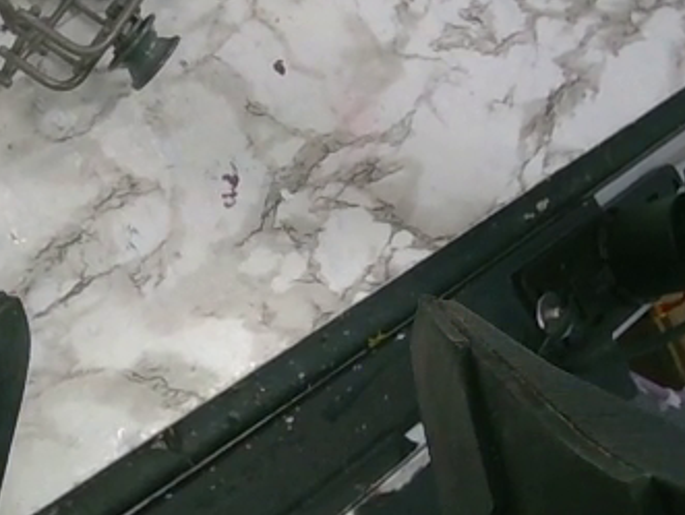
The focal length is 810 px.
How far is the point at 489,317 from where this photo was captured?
0.518 metres

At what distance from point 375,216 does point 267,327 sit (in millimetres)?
101

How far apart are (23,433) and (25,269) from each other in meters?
0.074

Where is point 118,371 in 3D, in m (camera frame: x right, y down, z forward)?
(-0.106, 0.054, 0.379)

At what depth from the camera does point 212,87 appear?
1.437ft

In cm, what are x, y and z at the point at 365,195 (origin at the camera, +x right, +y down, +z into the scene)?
(1.3, -3.7, 48.2)

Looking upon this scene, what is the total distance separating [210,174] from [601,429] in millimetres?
356

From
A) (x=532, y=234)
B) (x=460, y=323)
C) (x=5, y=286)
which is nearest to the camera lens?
(x=460, y=323)

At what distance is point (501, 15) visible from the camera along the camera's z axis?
1.914 ft

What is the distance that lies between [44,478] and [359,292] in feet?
0.647

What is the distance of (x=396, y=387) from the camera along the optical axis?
46.9cm

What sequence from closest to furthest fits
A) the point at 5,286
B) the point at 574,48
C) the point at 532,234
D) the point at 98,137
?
the point at 5,286, the point at 98,137, the point at 532,234, the point at 574,48

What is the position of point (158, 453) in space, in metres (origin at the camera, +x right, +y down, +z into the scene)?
(-0.088, 0.093, 0.384)

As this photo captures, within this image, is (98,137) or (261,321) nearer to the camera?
(98,137)

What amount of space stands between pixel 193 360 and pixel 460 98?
26.0 centimetres

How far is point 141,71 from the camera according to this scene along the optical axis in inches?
13.20

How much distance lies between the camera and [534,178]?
56.6cm

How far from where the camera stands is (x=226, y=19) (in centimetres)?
45.2

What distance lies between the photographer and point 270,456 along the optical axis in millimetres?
416

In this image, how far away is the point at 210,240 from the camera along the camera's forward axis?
419 mm

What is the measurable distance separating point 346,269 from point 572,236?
0.180 m

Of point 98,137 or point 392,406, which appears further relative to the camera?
point 392,406

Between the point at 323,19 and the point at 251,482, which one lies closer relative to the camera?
the point at 251,482
